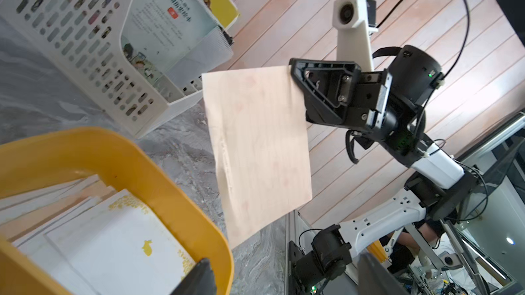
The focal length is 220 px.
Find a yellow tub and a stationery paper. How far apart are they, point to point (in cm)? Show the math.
Yellow tub: pixel (25, 165), depth ≈ 19.6 cm
Stationery paper: pixel (255, 104), depth ≈ 19.2 cm
Gap in the image plane ≈ 20.9 cm
Depth gap = 19.6 - 19.2 = 0.4 cm
Distance = sqrt(gap in the image plane^2 + depth gap^2) = sqrt(20.9^2 + 0.4^2) = 20.9 cm
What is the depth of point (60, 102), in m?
0.316
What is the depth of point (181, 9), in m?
0.387
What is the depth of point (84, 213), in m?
0.240
